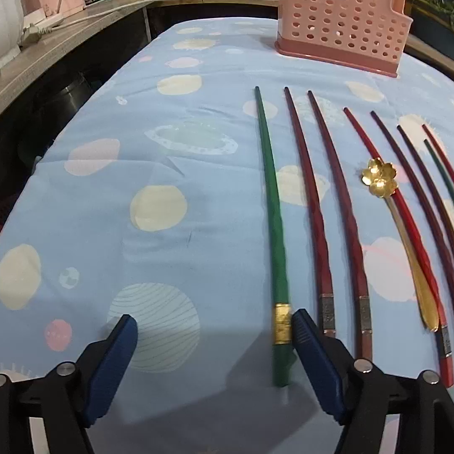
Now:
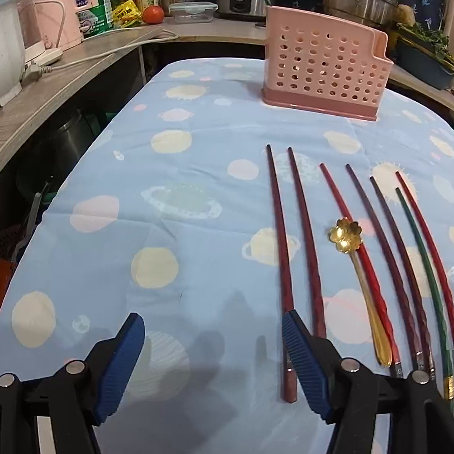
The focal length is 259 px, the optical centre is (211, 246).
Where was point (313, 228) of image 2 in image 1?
[343, 168]
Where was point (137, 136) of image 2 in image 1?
[142, 82]
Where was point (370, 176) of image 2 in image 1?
[397, 125]
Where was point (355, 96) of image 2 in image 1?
[374, 50]
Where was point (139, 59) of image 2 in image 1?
[144, 23]
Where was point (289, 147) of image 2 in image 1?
[309, 90]
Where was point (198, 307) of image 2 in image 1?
[210, 252]
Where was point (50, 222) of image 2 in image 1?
[43, 170]
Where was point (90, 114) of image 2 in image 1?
[94, 80]
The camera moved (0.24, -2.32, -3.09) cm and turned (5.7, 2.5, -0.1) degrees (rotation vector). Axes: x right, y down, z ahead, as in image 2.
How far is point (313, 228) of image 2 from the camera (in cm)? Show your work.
In image 1: (343, 168)
Lens distortion: too large to triangulate
Depth ≈ 19.7 cm
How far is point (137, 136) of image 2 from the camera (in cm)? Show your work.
In image 1: (142, 82)
Lens distortion: too large to triangulate
Depth ≈ 27.2 cm
